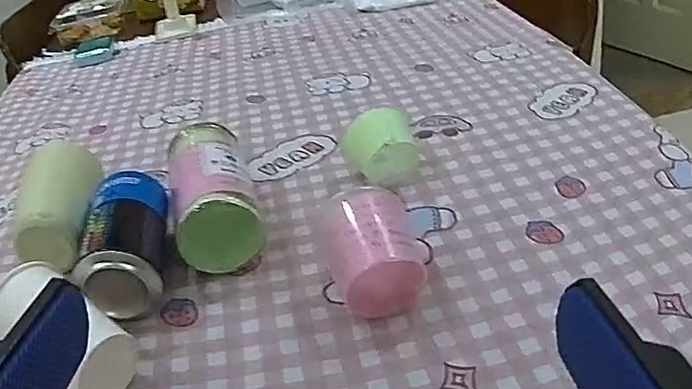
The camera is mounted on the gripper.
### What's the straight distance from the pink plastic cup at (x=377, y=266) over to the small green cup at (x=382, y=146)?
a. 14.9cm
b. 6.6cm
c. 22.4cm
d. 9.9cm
a

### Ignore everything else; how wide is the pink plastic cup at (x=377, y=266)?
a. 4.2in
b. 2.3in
b

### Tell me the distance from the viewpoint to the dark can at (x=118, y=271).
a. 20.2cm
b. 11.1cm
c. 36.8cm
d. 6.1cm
c

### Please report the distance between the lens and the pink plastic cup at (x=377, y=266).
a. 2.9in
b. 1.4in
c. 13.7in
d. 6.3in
c

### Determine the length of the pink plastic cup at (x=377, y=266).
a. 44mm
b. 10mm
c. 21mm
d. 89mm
d

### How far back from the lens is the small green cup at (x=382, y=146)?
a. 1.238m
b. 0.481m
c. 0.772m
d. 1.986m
b

